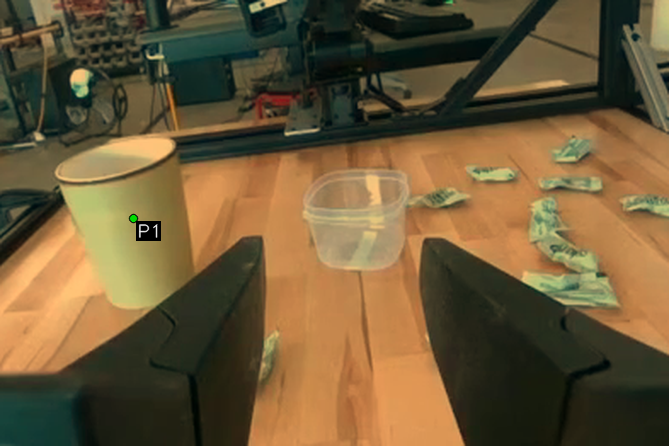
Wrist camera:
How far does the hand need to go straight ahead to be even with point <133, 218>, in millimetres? 265mm from the fingertips.
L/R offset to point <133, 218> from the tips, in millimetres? Just about 128mm left.
